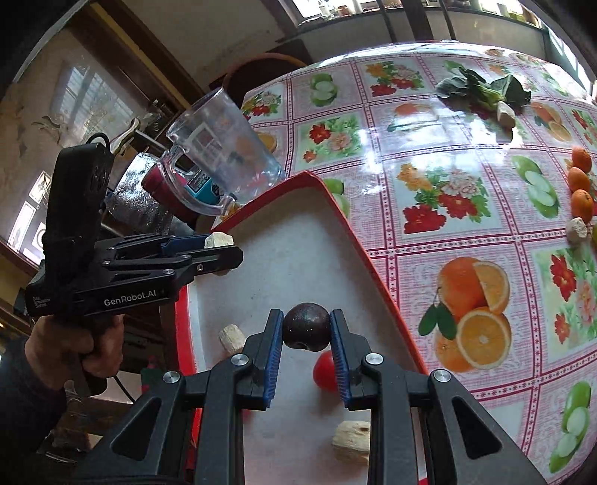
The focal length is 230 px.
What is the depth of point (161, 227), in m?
0.589
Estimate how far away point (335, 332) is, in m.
0.100
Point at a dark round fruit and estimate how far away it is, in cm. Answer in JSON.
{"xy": [305, 325], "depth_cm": 11.3}
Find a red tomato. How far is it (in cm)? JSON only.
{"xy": [324, 371], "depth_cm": 14.1}
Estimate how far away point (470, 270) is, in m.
0.150
